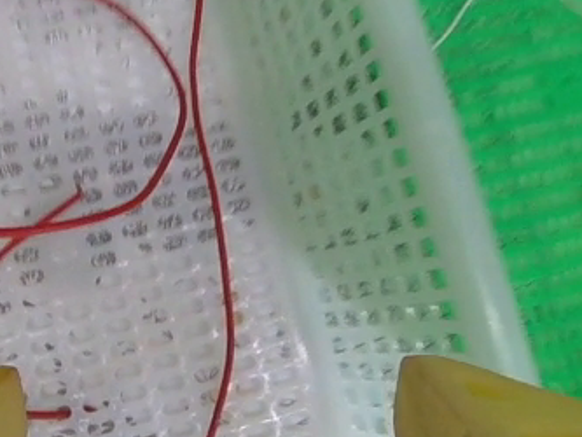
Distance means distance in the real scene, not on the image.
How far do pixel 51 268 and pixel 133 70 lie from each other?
96 mm

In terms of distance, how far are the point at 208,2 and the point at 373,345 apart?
0.17 metres

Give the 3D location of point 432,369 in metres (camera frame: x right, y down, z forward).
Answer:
(0.017, 0.019, 0.090)

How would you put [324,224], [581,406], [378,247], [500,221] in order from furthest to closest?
[500,221] → [324,224] → [378,247] → [581,406]

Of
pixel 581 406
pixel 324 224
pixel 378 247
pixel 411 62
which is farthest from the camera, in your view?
pixel 324 224

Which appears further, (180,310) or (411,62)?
(180,310)

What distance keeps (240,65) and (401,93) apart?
0.339ft

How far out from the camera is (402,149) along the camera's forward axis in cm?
23.3

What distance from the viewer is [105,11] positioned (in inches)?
11.88

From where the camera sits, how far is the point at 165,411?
28.9 cm

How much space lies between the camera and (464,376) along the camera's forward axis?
0.295ft

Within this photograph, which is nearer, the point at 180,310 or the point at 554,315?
the point at 180,310

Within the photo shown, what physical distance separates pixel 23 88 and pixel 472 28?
221 millimetres

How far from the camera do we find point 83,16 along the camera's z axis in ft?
0.98

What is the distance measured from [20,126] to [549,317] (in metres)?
0.26

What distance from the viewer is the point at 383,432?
10.89 inches

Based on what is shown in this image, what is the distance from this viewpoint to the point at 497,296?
221 millimetres

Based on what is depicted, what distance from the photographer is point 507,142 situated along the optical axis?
1.129 ft

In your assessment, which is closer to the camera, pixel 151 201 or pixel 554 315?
pixel 151 201

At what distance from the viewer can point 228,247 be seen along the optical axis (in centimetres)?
30.2

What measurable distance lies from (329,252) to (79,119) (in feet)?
0.41

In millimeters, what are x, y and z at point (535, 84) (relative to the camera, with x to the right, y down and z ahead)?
(121, -67, 352)

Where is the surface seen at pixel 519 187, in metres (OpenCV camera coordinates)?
(0.108, -0.016, 0.343)
